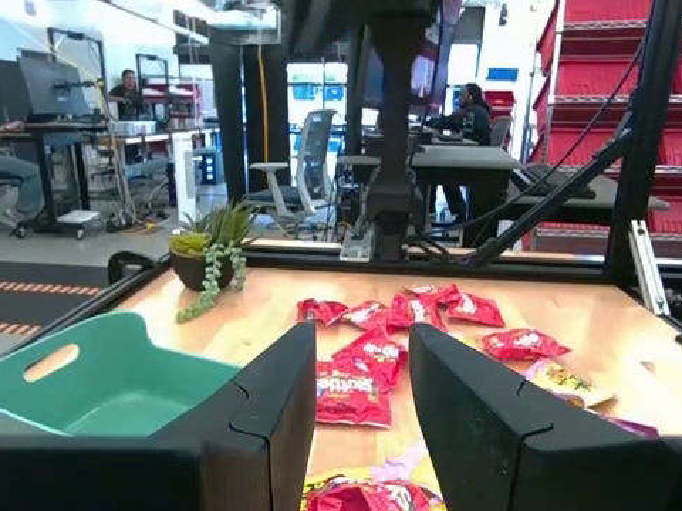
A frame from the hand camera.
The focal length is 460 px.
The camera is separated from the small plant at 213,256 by sixty-four centimetres.
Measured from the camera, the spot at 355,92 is one hundred sixteen centimetres away.
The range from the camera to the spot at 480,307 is sixty centimetres.
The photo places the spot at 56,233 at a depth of four hundred eighteen centimetres.
